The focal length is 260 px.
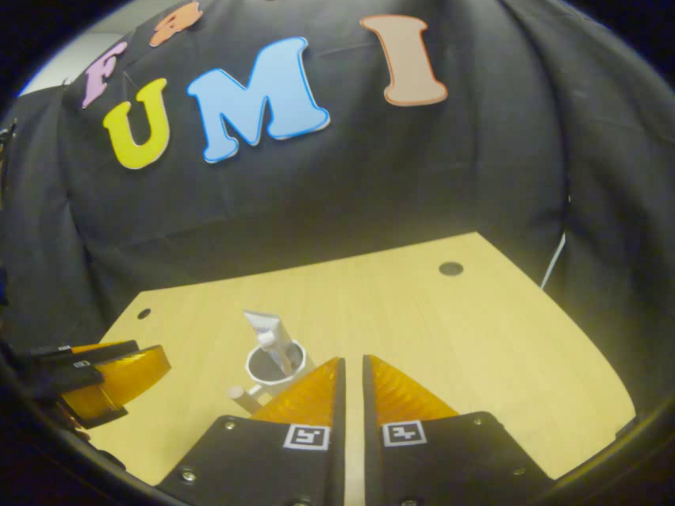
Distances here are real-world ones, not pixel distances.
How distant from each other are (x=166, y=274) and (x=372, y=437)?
37.72 inches

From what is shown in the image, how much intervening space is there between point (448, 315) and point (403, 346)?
9.9cm

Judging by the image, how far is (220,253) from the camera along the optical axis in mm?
719

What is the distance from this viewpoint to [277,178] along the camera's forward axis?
0.590m

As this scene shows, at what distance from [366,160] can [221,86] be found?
42.4cm

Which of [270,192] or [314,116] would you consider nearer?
[314,116]

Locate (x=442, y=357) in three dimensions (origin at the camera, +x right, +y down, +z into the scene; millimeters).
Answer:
(145, 160, 311)

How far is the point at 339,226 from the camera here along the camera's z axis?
64.4cm

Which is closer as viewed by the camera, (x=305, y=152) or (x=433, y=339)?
(x=433, y=339)

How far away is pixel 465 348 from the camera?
31.1cm

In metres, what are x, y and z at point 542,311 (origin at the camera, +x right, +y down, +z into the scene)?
(0.328, 0.099, 0.312)

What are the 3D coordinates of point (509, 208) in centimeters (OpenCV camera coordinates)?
(44.6, -14.1, 56.8)

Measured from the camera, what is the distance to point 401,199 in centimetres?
59.8

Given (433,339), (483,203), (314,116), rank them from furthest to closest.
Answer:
(483,203), (314,116), (433,339)

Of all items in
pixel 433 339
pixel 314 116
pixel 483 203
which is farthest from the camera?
pixel 483 203

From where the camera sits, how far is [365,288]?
526 millimetres

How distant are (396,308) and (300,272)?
0.311 m

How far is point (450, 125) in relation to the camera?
1.622ft

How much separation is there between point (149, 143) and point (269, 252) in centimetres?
54.8

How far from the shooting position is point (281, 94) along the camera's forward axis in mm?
475

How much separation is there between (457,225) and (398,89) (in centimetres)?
40.3

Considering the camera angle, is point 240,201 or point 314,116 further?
point 240,201

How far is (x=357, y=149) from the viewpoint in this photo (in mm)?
539
